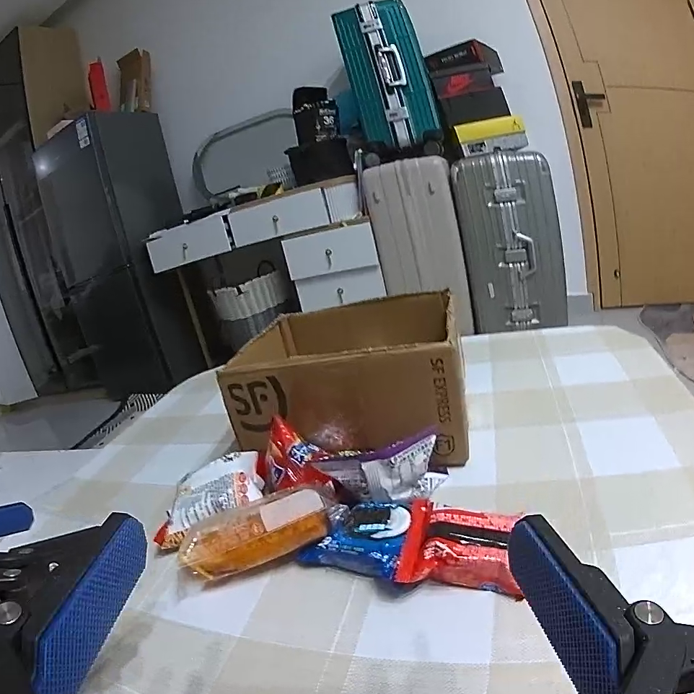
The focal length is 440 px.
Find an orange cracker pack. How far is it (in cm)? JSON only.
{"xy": [252, 535], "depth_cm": 26.6}
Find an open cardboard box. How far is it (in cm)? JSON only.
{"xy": [350, 380], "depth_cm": 32.0}
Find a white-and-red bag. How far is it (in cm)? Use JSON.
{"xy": [208, 488], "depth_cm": 32.6}
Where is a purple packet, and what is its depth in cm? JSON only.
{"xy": [387, 467], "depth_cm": 26.0}
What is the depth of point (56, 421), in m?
2.148
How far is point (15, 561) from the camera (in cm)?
13.2
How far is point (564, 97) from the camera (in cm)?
137.8
